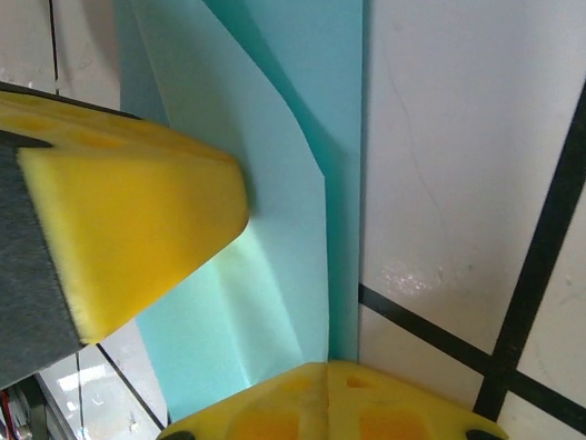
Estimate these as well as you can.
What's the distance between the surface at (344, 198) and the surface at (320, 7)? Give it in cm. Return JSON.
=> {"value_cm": 3.5}
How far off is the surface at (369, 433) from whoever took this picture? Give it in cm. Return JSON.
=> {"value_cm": 6.8}
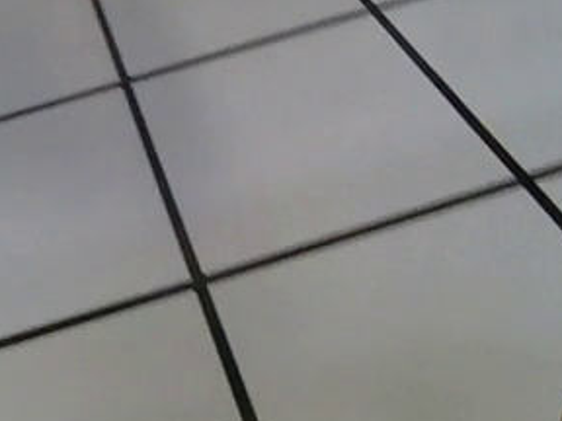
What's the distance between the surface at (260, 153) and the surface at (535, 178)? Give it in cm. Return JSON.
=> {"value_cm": 8.2}
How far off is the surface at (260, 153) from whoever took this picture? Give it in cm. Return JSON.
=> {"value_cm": 25.5}
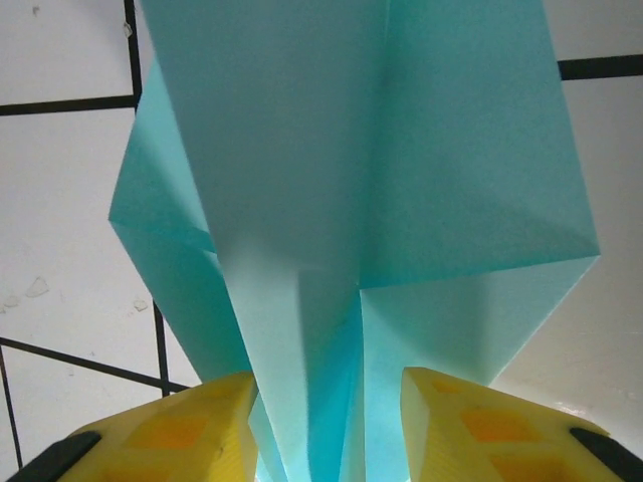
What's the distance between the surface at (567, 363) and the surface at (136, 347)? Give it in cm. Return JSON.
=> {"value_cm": 13.9}
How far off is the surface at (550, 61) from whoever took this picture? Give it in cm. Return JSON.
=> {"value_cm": 8.0}
